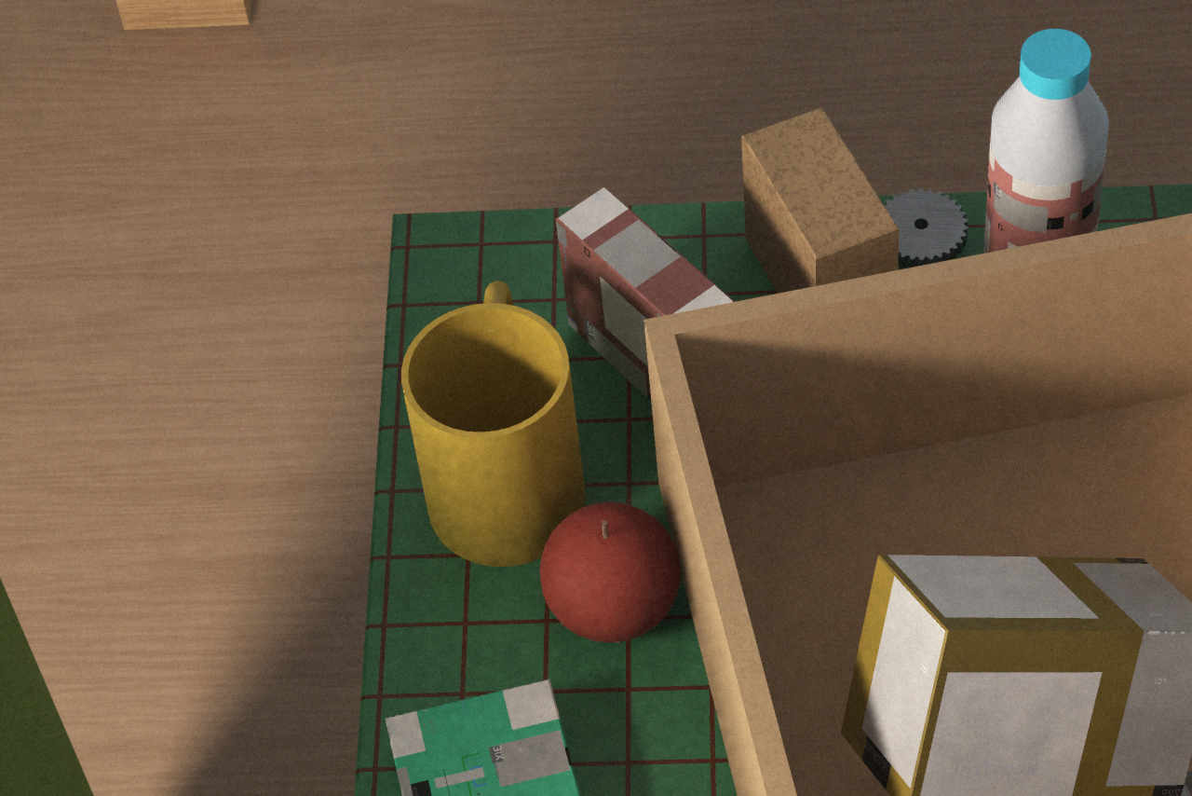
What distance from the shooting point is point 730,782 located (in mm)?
1215

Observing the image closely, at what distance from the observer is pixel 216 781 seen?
208.5 cm

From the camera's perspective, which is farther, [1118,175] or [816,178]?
[1118,175]

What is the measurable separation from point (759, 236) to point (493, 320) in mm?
167

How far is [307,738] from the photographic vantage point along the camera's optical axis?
2101 millimetres

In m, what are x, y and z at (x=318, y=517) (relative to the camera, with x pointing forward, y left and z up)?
(2.216, 0.212, -0.092)

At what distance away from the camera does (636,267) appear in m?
1.283

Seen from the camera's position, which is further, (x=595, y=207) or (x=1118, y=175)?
(x=1118, y=175)

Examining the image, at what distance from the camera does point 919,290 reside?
1.215m

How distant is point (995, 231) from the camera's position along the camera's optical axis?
1.331 m

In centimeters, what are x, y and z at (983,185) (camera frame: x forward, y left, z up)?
(236.8, -31.7, 17.4)

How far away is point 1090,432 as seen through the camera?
51.40 inches

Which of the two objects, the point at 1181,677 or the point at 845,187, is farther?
the point at 845,187

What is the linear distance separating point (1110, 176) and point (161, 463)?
80.1cm

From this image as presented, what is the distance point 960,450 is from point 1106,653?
9.04 inches

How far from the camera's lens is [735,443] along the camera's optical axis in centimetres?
127.7

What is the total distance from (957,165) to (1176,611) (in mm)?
1301
